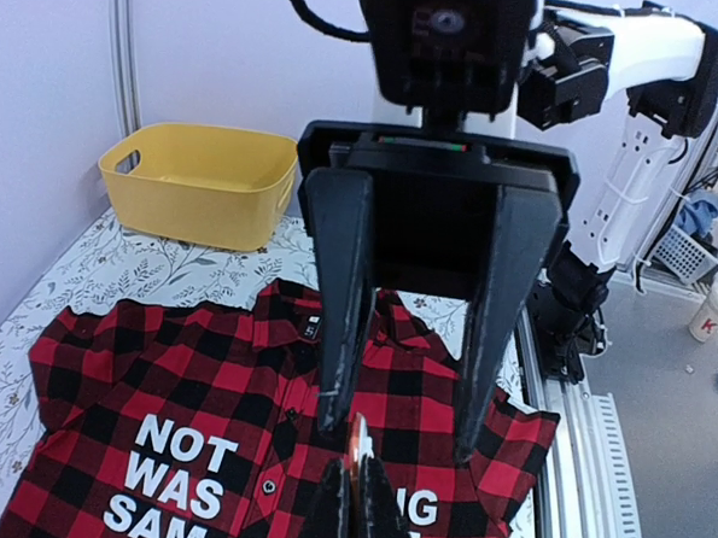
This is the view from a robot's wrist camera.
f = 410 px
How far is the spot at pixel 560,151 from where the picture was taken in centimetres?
Approx. 13.2 cm.

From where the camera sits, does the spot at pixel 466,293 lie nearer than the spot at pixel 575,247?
Yep.

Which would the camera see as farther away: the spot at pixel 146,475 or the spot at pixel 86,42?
The spot at pixel 86,42.

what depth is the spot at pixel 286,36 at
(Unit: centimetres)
Approx. 56.0 cm.

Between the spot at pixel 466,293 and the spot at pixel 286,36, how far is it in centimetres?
Approx. 56.2 cm.

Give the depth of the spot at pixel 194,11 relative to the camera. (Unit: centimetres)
Approx. 53.9 cm.

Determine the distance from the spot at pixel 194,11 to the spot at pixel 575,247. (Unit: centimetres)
Approx. 66.9 cm.

